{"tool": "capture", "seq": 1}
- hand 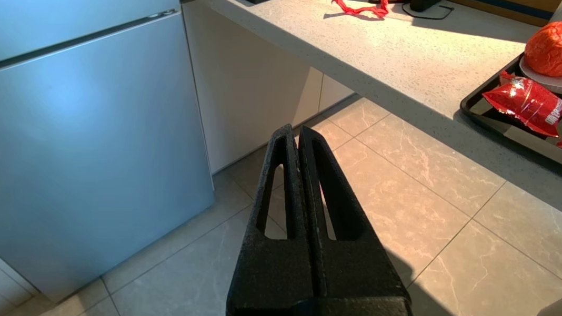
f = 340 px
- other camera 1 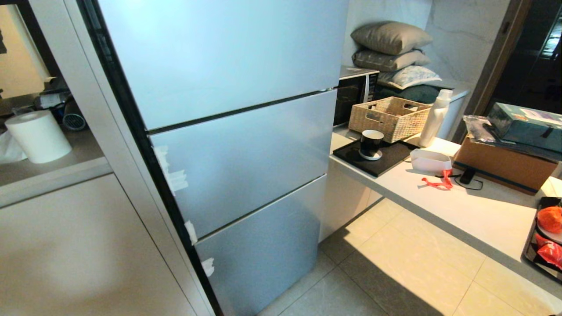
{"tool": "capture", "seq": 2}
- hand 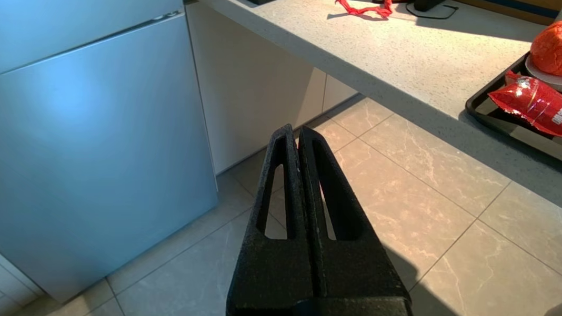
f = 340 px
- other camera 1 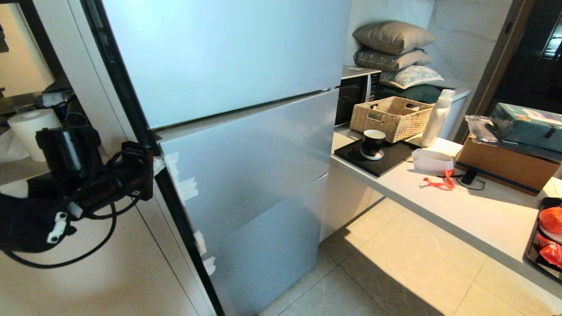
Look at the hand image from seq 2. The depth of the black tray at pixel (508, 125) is 0.434 metres.
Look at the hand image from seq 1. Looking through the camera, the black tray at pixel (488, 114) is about 0.488 metres away.
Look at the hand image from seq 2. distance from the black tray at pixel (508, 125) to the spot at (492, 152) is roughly 0.040 metres
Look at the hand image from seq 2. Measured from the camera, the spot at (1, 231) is 0.817 metres away.
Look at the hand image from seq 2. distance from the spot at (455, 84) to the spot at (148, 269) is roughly 1.135 metres
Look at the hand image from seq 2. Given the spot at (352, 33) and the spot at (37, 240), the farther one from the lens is the spot at (37, 240).
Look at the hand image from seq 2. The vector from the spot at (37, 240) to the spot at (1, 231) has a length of 0.099 metres.
